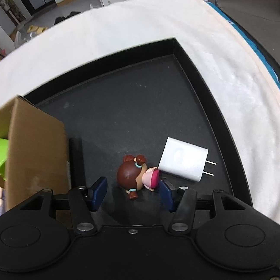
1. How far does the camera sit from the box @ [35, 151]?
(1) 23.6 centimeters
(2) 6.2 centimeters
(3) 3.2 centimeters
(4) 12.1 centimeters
(4) 12.1 centimeters
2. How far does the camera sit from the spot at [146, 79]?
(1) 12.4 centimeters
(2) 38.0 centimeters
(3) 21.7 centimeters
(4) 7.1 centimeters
(3) 21.7 centimeters
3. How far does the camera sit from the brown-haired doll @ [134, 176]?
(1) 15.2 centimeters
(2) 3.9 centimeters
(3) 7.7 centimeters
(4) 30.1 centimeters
(1) 15.2 centimeters
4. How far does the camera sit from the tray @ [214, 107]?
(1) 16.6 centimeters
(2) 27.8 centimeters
(1) 16.6 centimeters
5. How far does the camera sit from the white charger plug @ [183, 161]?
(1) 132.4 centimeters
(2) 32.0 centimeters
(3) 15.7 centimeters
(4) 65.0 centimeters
(3) 15.7 centimeters
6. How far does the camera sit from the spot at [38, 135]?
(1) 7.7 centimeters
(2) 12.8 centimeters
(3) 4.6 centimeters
(2) 12.8 centimeters
